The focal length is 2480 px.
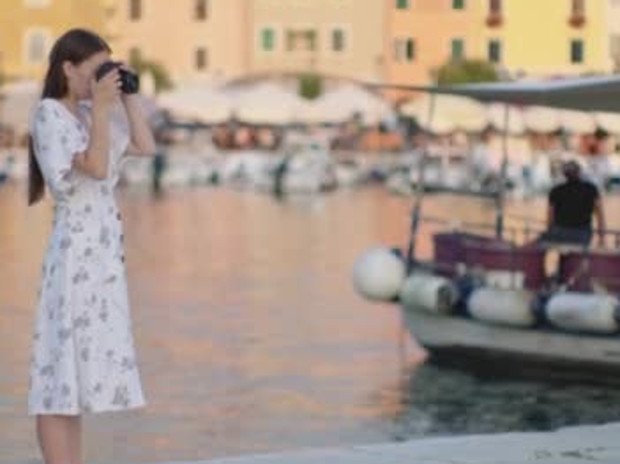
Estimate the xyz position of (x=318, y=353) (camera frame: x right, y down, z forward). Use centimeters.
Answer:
(8, 111, 2255)

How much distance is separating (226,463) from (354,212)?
52391 millimetres

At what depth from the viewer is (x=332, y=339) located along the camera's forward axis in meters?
24.3

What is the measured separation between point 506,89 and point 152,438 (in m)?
4.87

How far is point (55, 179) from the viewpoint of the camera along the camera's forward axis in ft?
22.7

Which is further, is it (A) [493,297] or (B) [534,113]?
(B) [534,113]

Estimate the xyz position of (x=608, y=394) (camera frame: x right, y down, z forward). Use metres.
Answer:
(2.09, 1.14, 17.32)

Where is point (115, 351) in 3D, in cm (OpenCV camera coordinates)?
(-54, 33, 692)

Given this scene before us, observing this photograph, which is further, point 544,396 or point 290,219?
point 290,219

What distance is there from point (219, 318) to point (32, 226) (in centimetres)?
2329

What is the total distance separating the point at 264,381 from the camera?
19.6 metres

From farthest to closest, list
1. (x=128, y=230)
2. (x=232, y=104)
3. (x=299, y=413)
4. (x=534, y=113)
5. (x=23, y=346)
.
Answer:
(x=232, y=104) → (x=128, y=230) → (x=534, y=113) → (x=23, y=346) → (x=299, y=413)

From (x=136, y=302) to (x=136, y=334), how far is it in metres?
4.91

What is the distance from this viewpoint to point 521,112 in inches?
1355

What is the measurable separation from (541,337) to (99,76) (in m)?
11.2

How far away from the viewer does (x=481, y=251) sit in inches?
733

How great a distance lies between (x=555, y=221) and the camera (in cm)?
1940

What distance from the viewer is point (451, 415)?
1638 cm

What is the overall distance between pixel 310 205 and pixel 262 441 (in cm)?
5201

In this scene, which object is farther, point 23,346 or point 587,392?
point 23,346

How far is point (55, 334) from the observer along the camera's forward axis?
22.7 feet

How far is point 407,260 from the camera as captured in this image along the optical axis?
1985cm

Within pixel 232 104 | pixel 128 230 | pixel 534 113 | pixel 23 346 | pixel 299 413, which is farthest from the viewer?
pixel 232 104
